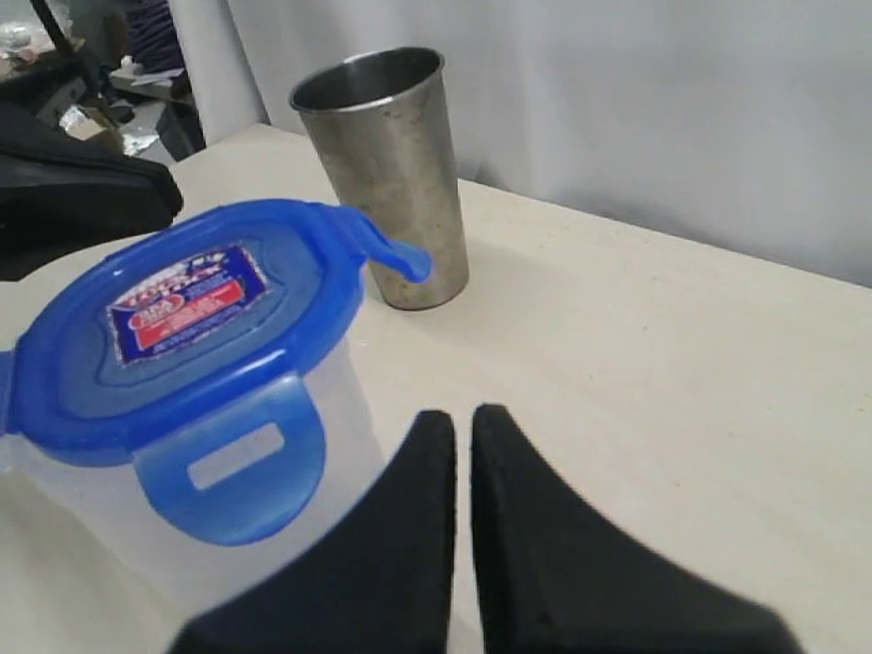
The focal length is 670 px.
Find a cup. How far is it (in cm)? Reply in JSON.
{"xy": [374, 112], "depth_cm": 34.2}
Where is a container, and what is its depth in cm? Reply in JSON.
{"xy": [183, 405], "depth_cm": 13.6}
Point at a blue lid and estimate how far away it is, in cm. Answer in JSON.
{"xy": [232, 300], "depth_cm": 15.9}
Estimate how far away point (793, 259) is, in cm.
42.0
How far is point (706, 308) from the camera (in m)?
0.392
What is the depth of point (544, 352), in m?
0.389
